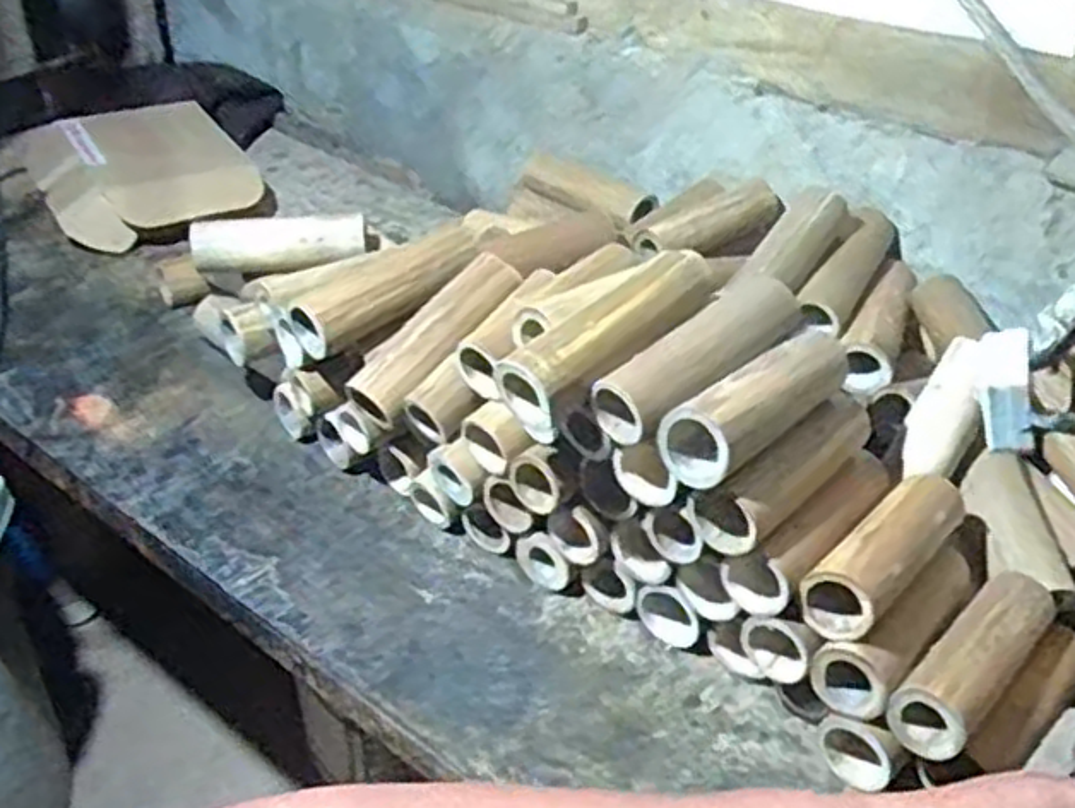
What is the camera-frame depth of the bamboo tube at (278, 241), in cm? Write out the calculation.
Opposite edges: (189, 248), (366, 242)
True size across the line of sight ≈ 19.2 cm
Size in pixels = sqrt((366 - 189)^2 + (248 - 242)^2) = 177 px
Focal length ≈ 1010 px
Depth = focal length * true size / size in pixels = 1010 * 19.2 / 177 = 109.6 cm
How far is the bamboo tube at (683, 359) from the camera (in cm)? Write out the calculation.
Opposite edges: (598, 424), (788, 288)
True size across the line of sight ≈ 17.0 cm
Size in pixels = sqrt((788 - 598)^2 + (424 - 288)^2) = 234 px
Depth = focal length * true size / size in pixels = 1010 * 17.0 / 234 = 73.4 cm
